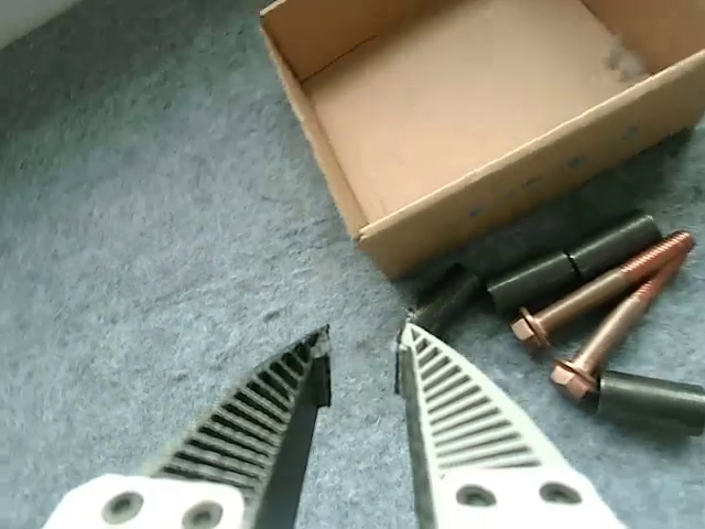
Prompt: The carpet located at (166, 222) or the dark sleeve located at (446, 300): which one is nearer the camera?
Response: the dark sleeve

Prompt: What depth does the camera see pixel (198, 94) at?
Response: about 32.4 cm

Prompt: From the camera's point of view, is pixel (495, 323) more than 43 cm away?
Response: no

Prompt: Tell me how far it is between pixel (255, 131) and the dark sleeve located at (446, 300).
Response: about 16.3 cm

